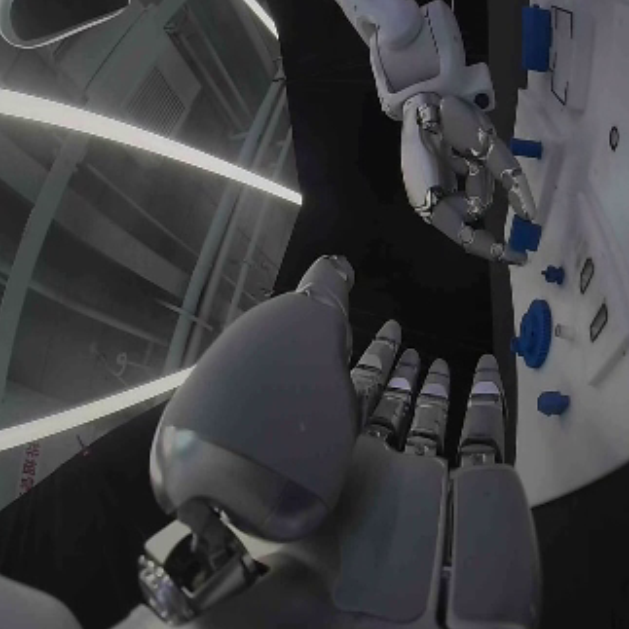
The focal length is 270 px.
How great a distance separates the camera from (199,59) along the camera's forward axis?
6.213ft

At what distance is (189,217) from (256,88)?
1434mm

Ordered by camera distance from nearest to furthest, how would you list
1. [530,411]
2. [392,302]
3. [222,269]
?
[530,411] → [392,302] → [222,269]

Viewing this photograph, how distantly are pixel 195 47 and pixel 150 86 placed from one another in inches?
22.57

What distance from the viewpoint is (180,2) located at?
1535 mm

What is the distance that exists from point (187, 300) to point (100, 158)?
4.017ft

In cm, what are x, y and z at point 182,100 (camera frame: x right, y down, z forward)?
(-122.7, -155.1, 193.1)

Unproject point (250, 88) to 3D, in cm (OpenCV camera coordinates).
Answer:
(-72.3, -201.4, 248.4)

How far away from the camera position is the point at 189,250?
2.465 meters

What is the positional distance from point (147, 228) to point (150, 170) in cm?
42.2

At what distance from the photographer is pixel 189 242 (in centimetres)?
245.0

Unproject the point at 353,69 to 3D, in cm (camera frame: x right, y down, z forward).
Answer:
(18.7, -89.8, 100.4)

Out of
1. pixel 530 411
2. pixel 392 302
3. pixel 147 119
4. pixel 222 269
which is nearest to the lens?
pixel 530 411

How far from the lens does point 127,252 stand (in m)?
1.777

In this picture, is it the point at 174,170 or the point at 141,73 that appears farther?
the point at 174,170

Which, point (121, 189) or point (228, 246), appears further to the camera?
point (228, 246)

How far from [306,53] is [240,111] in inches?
70.56

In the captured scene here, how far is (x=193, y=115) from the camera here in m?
2.094

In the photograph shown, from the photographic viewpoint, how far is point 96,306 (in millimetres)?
1781

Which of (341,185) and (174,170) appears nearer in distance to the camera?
(341,185)

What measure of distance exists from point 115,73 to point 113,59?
0.323 ft

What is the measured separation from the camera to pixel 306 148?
1535 millimetres

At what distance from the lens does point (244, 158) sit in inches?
97.22
